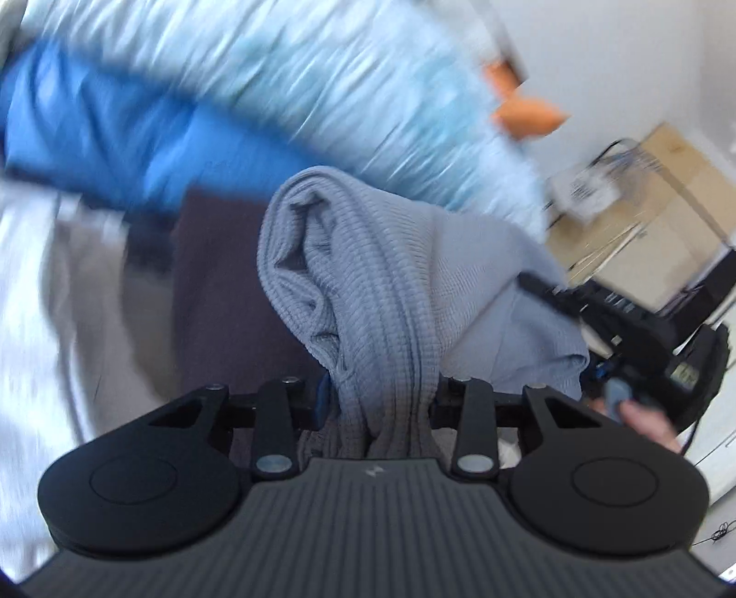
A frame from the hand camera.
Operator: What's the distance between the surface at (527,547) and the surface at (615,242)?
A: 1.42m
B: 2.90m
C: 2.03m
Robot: C
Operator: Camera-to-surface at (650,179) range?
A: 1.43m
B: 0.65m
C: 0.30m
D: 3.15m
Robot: A
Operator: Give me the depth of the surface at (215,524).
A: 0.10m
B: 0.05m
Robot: B
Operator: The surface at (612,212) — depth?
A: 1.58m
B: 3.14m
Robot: A
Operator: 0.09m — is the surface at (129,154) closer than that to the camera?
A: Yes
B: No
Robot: B
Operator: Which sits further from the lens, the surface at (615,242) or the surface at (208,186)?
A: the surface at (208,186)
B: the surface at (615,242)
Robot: B
